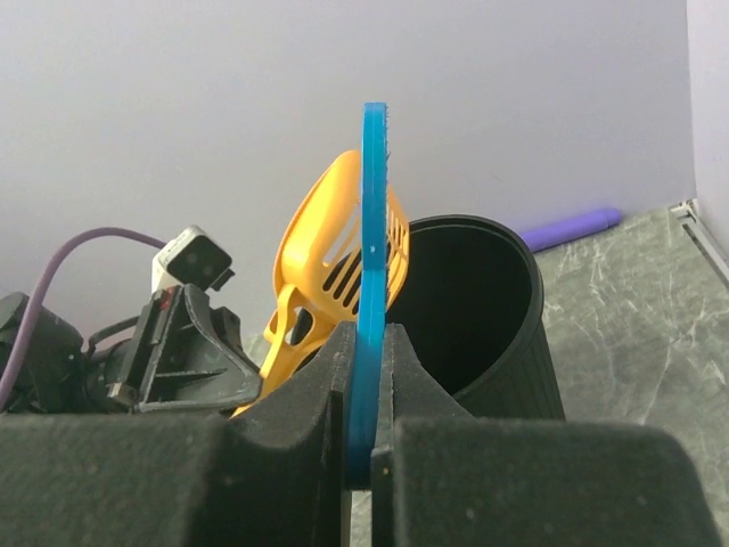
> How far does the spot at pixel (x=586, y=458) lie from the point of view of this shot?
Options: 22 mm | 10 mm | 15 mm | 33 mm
33 mm
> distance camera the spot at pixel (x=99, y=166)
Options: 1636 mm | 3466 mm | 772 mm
772 mm
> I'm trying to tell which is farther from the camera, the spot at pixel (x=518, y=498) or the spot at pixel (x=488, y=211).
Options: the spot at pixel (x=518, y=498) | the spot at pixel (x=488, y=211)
the spot at pixel (x=488, y=211)
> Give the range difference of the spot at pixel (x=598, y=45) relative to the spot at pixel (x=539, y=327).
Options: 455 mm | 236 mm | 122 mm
236 mm
